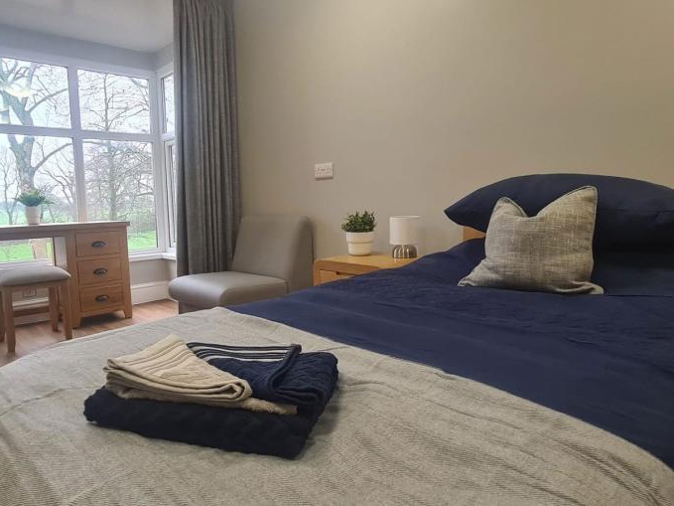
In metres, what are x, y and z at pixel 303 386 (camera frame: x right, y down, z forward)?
(-0.05, 0.21, 0.74)

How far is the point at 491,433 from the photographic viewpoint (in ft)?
2.18

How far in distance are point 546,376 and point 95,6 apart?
4027 millimetres

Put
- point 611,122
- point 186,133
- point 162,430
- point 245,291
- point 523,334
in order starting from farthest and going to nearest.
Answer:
point 186,133
point 245,291
point 611,122
point 523,334
point 162,430

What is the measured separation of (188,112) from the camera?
3.60 meters

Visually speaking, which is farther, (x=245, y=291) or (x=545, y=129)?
(x=245, y=291)

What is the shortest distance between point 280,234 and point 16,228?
6.13 ft

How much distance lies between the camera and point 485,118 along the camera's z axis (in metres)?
2.36

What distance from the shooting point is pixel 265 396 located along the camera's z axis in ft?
2.36

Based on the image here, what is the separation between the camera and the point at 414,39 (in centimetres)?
263

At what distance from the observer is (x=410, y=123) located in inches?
106

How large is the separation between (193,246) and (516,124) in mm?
2513

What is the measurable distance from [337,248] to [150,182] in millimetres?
2534

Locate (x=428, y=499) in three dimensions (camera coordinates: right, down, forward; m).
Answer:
(0.11, 0.29, 0.54)

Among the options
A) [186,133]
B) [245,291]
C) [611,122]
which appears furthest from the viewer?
[186,133]

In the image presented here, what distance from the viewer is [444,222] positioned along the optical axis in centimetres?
259

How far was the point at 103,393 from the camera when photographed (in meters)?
0.78

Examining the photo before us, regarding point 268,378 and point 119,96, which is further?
point 119,96

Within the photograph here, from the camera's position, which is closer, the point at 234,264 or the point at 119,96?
the point at 234,264

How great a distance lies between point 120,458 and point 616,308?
4.17 feet

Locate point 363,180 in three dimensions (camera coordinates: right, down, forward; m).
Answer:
(0.17, -0.47, 3.01)

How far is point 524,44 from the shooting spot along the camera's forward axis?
2184mm

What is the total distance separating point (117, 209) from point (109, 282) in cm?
100
